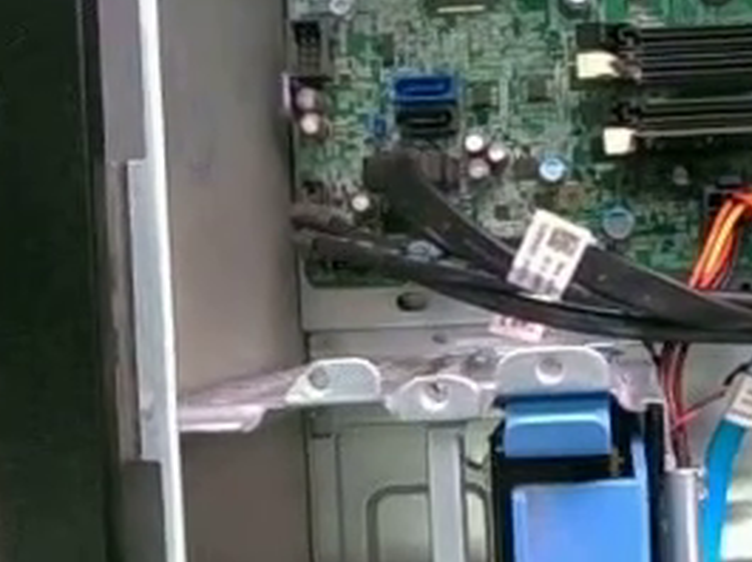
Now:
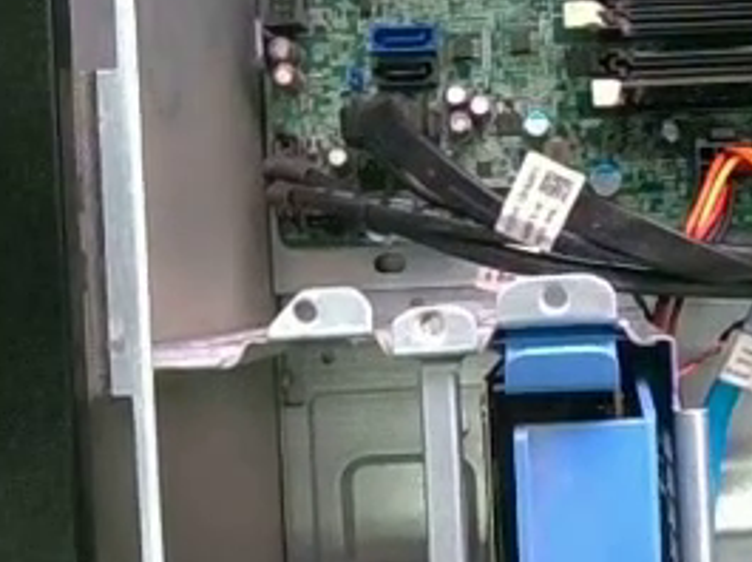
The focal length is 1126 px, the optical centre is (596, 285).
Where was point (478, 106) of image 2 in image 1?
[495, 153]
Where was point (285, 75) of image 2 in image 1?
[311, 124]
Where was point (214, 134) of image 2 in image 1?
[242, 187]
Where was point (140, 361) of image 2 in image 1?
[167, 428]
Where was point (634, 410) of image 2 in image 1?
[627, 470]
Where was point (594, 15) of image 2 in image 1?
[606, 66]
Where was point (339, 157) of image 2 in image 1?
[362, 203]
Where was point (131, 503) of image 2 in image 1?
[159, 559]
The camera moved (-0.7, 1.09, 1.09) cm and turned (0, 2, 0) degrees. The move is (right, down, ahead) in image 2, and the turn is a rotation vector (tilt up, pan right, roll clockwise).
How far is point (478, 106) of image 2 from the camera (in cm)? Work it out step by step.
Match in image 1: (495, 153)
Lens distortion: small
With the camera's turn undone = (495, 153) rotated by (0, -2, 0) degrees = (455, 153)
Shift in y = 153 - 106 = 47 px
Pixels from centre = 153 - 285 = -132 px
Depth = (focal length * move down - pixels from centre * move ahead) / shift = (1126 * 1.09 - (-132) * 1.09) / 47 = (1227.34 - (-143.88)) / 47 = 1371.22 / 47 = 29.2 cm
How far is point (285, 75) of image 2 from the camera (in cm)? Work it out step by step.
Match in image 1: (311, 124)
Lens distortion: small
With the camera's turn undone = (311, 124) rotated by (0, -2, 0) degrees = (269, 122)
Shift in y = 122 - 75 = 47 px
Pixels from centre = 122 - 285 = -163 px
Depth = (focal length * move down - pixels from centre * move ahead) / shift = (1126 * 1.09 - (-163) * 1.09) / 47 = (1227.34 - (-177.67)) / 47 = 1405.01 / 47 = 29.9 cm
